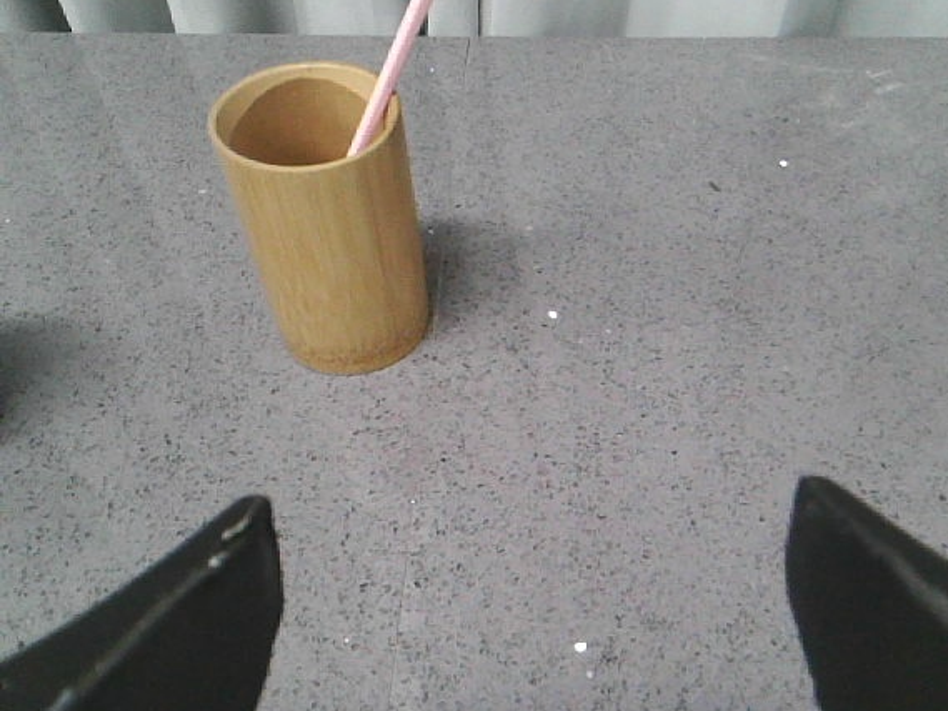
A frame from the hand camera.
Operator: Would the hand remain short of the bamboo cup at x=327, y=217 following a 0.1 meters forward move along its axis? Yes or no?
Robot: Yes
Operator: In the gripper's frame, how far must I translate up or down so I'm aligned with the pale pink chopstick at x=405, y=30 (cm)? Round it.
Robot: 6 up
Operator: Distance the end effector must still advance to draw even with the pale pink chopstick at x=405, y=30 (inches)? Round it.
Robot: 10
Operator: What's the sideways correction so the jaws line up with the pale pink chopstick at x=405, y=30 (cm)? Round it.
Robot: 5 to the left
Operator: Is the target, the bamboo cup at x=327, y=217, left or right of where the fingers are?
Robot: left
